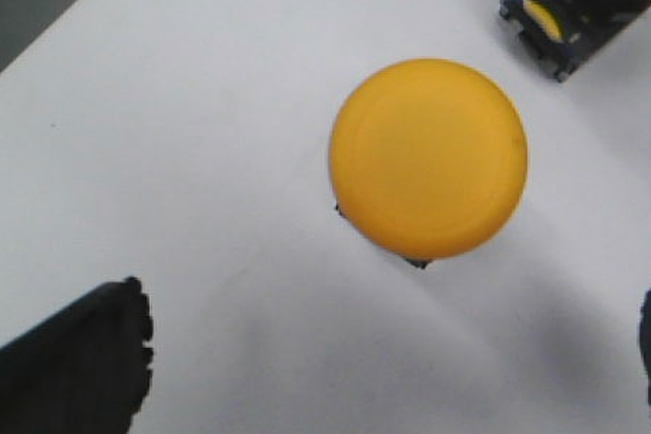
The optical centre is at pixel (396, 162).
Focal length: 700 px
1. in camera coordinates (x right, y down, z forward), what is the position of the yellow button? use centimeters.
[0.6, -0.5, 13.2]
